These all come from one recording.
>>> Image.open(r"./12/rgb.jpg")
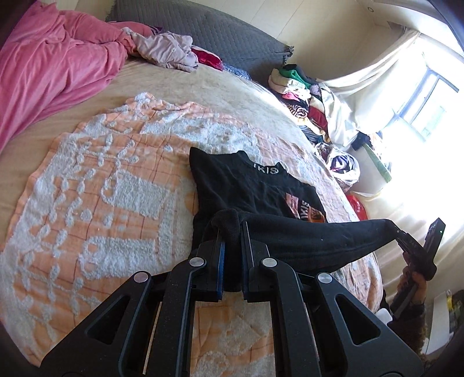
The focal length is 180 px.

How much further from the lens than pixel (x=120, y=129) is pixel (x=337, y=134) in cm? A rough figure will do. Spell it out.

One hundred thirty-six centimetres

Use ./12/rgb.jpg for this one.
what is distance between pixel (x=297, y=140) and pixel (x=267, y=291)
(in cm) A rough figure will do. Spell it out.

Ninety-four centimetres

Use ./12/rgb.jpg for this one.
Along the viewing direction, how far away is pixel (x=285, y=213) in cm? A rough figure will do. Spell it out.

Thirty-eight centimetres

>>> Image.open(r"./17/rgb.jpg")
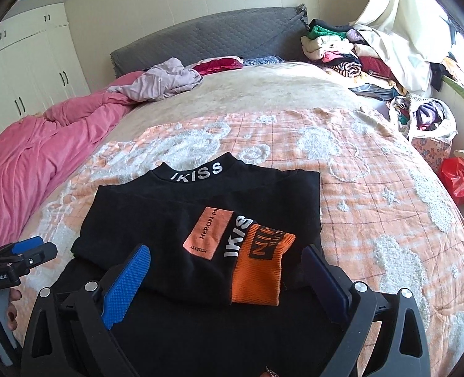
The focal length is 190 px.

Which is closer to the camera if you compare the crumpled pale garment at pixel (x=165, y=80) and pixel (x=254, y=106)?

Pixel (x=254, y=106)

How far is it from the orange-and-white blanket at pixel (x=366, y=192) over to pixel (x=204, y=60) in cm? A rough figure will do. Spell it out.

One hundred seventy-three centimetres

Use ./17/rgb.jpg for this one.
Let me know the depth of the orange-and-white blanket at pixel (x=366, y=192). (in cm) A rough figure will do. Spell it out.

Twenty-four centimetres

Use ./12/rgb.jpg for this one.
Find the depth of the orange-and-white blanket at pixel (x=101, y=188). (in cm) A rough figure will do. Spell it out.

Twenty-three centimetres

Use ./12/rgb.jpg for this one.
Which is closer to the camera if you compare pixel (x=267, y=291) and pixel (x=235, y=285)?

Pixel (x=267, y=291)

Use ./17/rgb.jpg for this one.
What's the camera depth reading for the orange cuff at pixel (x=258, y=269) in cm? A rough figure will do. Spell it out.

Eighteen centimetres

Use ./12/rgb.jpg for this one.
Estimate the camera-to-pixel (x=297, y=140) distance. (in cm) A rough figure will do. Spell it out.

Ninety centimetres

